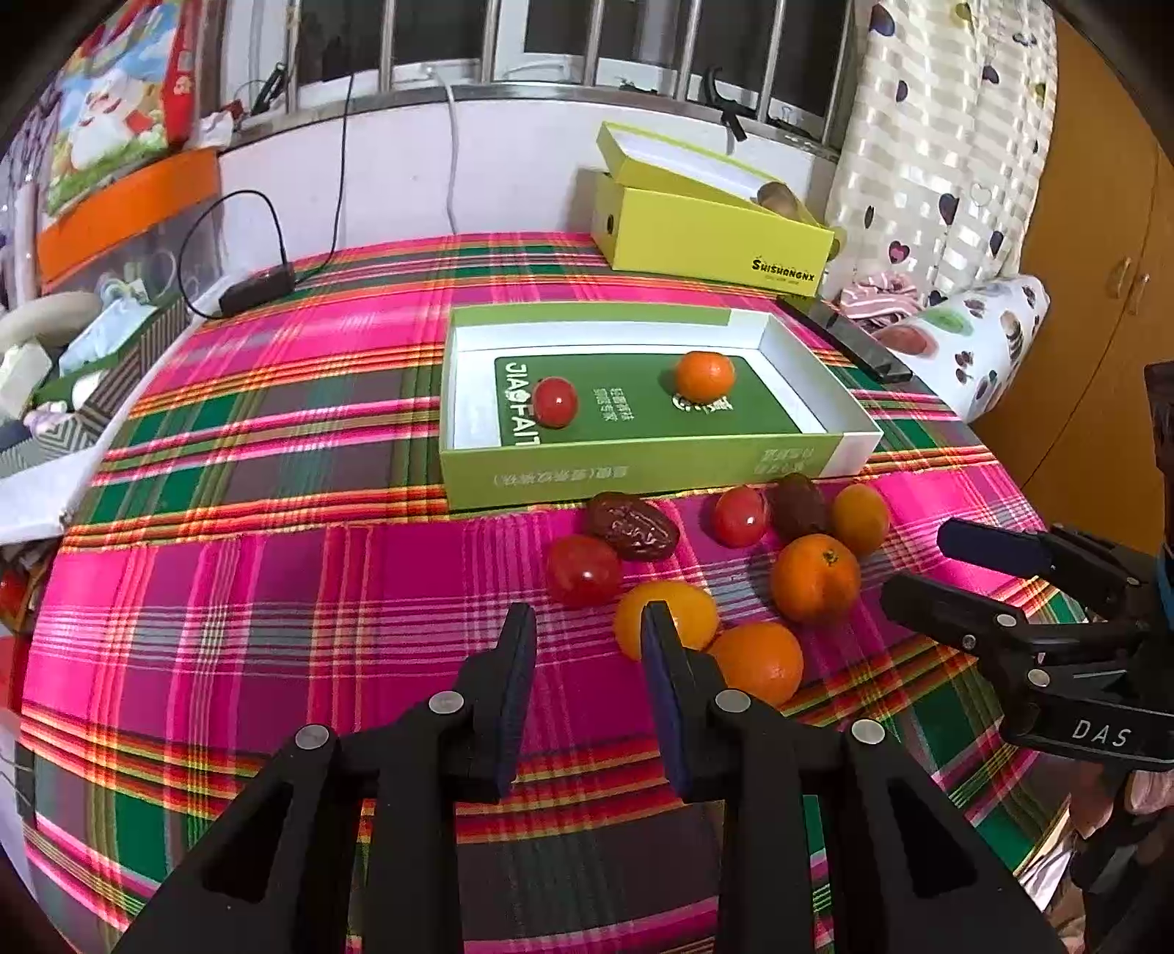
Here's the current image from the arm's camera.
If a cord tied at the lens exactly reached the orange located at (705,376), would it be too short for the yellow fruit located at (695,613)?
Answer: No
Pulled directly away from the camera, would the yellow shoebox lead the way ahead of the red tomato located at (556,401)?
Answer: Yes
